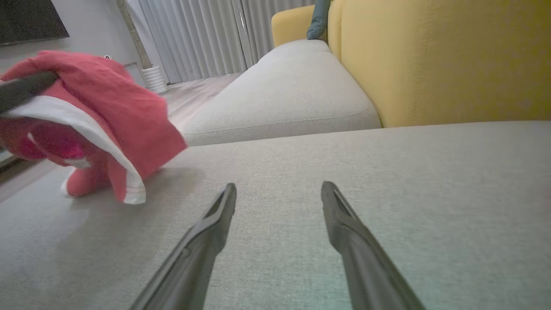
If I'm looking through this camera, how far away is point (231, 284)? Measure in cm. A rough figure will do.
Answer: 15 cm
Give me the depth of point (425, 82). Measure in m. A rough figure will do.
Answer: 0.39 m
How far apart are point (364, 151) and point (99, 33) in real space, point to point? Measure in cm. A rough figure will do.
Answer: 350 cm
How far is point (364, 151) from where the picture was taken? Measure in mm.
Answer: 270 mm
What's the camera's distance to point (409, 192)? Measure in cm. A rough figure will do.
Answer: 20 cm
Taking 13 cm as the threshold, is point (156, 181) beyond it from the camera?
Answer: yes
